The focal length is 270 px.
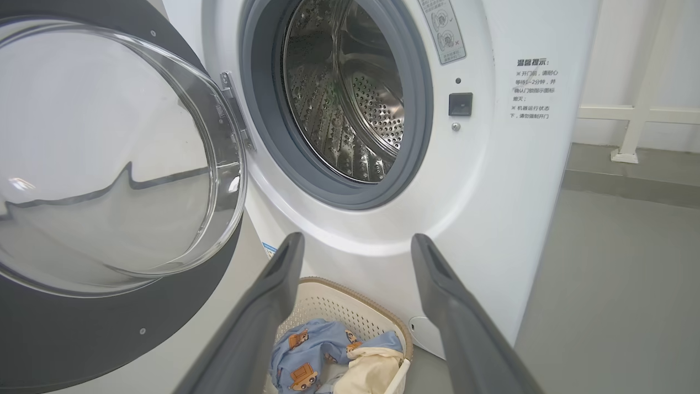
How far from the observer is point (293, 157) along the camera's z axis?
48.6 centimetres

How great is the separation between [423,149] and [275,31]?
0.977 ft

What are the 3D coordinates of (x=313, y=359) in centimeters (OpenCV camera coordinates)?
(-6.2, 27.2, 44.7)

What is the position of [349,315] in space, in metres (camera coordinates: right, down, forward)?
(-0.002, 0.230, 0.519)

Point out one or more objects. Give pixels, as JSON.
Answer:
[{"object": "hinge", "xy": [231, 103]}]

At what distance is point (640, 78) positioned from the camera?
0.698m

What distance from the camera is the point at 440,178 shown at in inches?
12.31

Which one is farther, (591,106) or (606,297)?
(591,106)

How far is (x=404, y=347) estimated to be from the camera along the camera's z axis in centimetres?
40.5

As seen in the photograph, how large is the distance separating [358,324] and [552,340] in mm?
355

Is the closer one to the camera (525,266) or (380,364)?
(525,266)

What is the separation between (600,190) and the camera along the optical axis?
776mm

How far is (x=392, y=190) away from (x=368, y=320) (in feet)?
0.849

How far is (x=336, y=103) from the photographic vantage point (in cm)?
65.2

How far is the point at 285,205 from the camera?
0.534 m

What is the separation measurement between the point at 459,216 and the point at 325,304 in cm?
35.9

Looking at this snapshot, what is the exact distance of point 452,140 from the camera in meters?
0.282

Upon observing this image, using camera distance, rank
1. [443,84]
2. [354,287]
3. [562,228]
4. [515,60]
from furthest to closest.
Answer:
1. [562,228]
2. [354,287]
3. [443,84]
4. [515,60]
